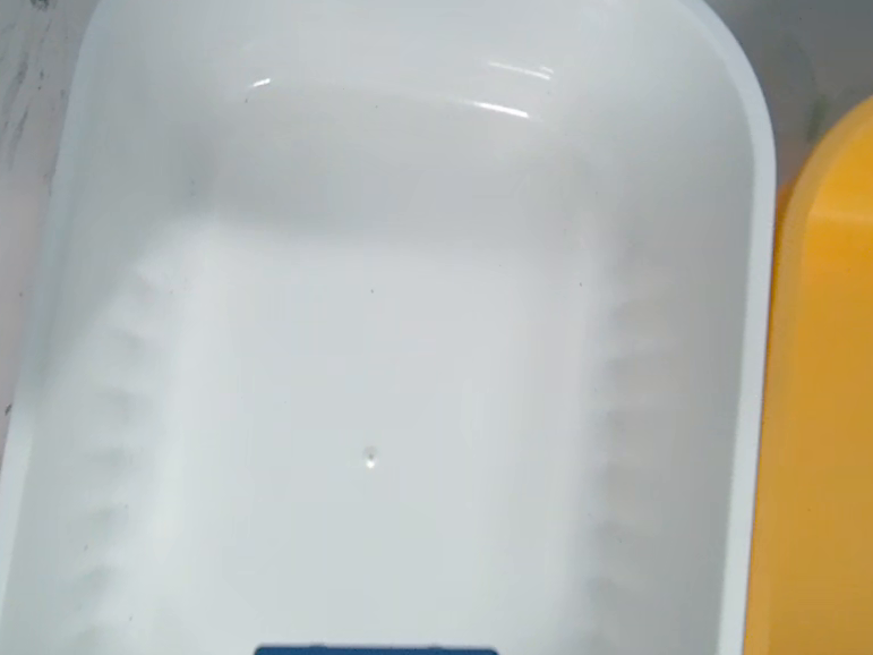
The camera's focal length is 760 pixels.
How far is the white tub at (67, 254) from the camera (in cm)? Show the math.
Physical size: about 16.2 cm
Edges: (12, 414), (754, 473)
Apparent size = sqrt((754 - 12)^2 + (473 - 414)^2) = 744 px
Distance = focal length * physical size / apparent size = 760 * 16.2 / 744 = 16.5 cm
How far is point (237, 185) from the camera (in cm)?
23.2
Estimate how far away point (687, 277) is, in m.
0.195
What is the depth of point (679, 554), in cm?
18.4
